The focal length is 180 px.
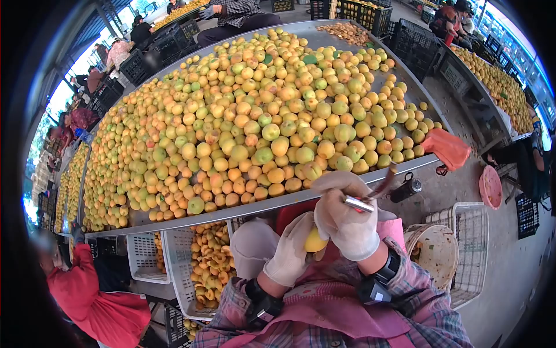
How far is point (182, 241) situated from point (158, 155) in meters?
0.446

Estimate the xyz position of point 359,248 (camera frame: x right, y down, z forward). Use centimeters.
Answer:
(8.0, 8.7, 18.9)

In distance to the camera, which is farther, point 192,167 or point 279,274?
point 192,167

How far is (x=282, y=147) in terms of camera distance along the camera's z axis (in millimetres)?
462

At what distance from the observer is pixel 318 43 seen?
759 millimetres

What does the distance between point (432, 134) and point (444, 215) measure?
43.3 cm

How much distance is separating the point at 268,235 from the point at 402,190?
65.2 cm

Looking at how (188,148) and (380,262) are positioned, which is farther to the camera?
(188,148)

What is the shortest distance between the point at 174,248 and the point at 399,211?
1125mm

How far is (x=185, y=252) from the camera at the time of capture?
2.255ft

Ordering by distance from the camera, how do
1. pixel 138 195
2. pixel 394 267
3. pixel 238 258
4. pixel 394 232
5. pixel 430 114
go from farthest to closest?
pixel 430 114 > pixel 138 195 > pixel 238 258 > pixel 394 232 > pixel 394 267

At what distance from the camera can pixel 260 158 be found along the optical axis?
460 mm

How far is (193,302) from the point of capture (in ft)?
1.896

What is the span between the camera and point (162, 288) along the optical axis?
2.392ft

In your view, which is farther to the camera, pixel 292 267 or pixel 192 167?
pixel 192 167

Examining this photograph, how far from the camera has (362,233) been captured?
0.178 meters

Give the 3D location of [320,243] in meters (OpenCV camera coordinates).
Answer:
(0.044, 0.108, 0.266)

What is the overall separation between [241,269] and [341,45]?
1071 mm

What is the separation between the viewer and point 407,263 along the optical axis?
0.220 m

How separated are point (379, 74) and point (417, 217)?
766mm

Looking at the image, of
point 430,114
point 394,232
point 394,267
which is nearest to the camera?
point 394,267

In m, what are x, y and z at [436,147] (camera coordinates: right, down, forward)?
(0.465, -0.089, 0.430)

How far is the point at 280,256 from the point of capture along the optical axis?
0.259 meters
